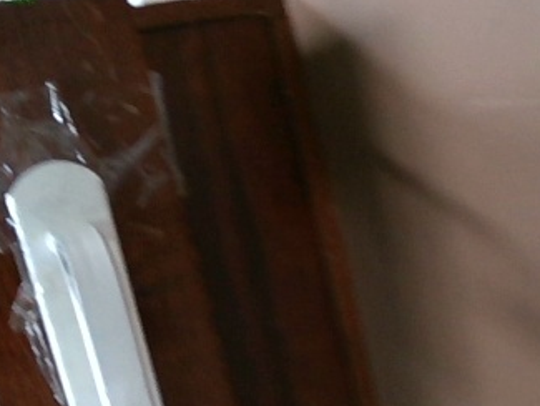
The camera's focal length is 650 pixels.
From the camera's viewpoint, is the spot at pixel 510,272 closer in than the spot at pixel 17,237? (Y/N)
N
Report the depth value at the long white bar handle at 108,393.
8 in
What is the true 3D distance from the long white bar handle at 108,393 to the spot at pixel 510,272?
6 in
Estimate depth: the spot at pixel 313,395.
15 in
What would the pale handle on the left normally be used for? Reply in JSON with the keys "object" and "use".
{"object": "handle", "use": "gripping to pull something open or push it shut"}
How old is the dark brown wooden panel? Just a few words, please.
Can't tell from the photo.
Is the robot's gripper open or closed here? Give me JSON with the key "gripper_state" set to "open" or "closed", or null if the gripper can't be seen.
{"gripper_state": null}
